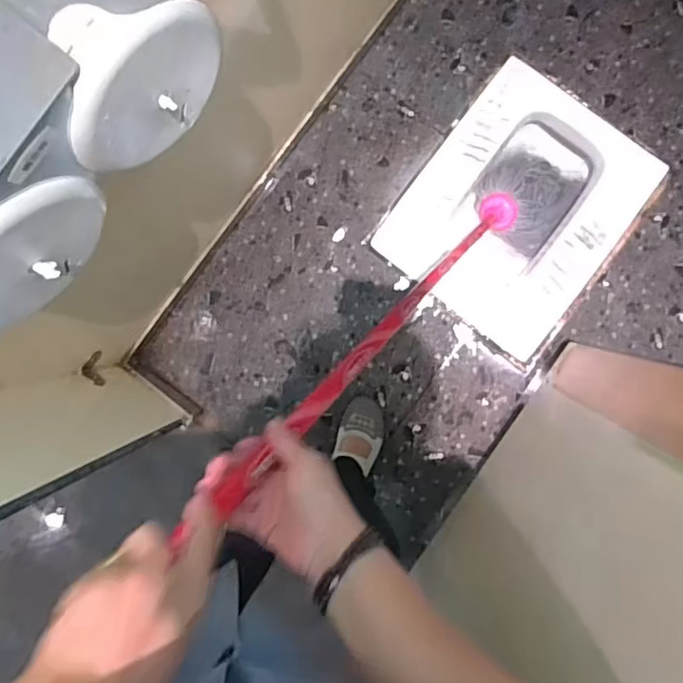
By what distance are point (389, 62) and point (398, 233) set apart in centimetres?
35.3

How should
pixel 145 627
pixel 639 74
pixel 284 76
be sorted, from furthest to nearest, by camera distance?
pixel 639 74 > pixel 284 76 > pixel 145 627

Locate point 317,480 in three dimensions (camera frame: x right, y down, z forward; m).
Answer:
(-0.016, 0.103, 0.463)

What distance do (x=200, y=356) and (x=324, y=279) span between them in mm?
299

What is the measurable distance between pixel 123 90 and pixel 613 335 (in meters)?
0.992

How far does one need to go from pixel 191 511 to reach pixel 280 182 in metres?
0.880

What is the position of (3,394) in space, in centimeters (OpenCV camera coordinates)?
(-48.0, 6.8, 88.5)

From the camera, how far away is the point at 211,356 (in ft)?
4.005

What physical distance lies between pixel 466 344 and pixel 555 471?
380 millimetres

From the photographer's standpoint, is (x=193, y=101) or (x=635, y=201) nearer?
(x=193, y=101)

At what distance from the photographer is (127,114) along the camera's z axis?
499mm

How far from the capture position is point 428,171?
1.137 metres

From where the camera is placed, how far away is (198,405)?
1.218 m

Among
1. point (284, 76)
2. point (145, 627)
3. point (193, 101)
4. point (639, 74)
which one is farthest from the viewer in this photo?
point (639, 74)

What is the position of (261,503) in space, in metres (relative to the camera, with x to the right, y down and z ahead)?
(-0.061, 0.125, 0.486)

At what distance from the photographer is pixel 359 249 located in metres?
1.174

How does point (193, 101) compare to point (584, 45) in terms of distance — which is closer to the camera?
point (193, 101)

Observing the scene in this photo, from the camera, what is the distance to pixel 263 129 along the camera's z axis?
98.8 centimetres

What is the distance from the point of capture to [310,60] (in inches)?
37.57

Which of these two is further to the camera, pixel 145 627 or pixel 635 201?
pixel 635 201

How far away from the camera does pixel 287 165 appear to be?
3.819 ft

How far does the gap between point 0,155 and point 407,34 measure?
3.034 feet

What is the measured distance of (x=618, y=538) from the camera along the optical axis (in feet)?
1.958
